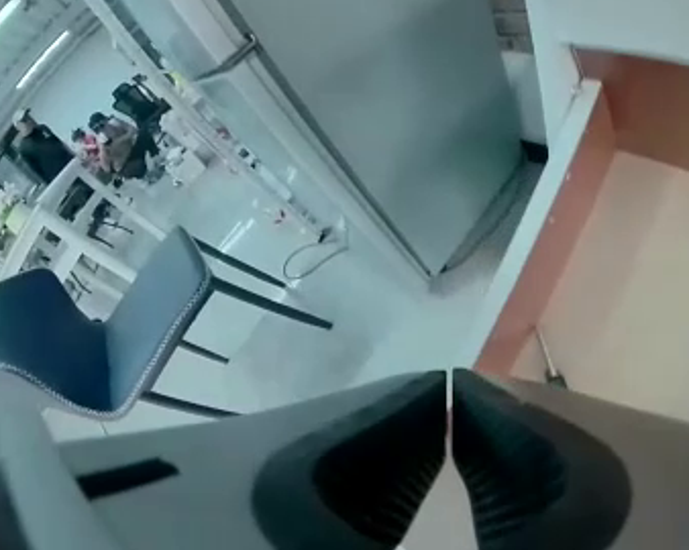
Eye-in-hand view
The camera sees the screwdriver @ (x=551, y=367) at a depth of 8 in.
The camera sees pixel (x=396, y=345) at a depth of 33 in.
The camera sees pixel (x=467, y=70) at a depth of 21 in.
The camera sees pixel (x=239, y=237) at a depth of 64 in.
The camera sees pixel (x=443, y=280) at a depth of 32 in.
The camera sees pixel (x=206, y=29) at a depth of 12 in.
